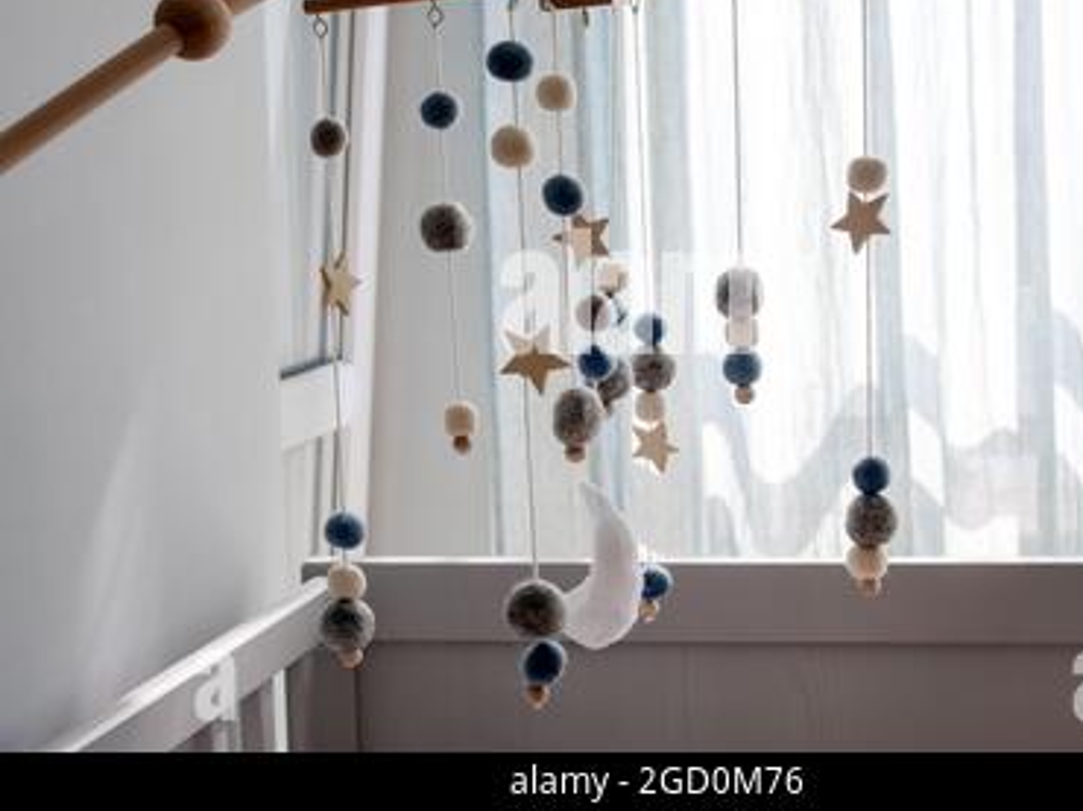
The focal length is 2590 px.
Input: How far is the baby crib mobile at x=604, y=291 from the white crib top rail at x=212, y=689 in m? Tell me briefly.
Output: Straight line: 0.34 m.
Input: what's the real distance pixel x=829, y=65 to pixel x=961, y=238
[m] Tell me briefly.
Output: roughly 0.18 m
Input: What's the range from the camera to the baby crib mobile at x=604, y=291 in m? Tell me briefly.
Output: Roughly 1.53 m from the viewpoint.
